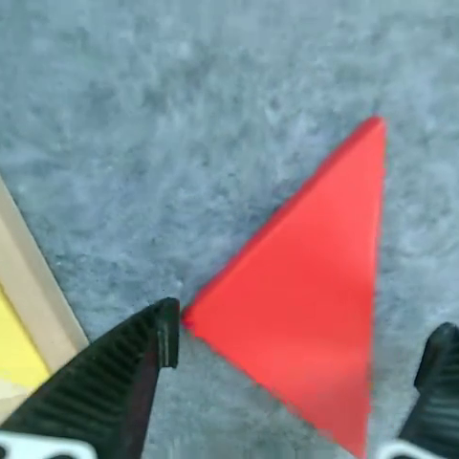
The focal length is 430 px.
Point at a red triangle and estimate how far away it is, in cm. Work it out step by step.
Position in the image: (287, 311)
Endpoints: (215, 277), (373, 287)
Span in the image = √((373 − 215)² + (287 − 277)²) = 158 px
True span ≈ 4.1 cm
Distance from the camera = focal length × true span ÷ span in the image = 430 × 4.1 ÷ 158 = 11.2 cm
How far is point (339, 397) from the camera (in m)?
0.12
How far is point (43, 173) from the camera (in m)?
0.11
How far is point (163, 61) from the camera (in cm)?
10.0
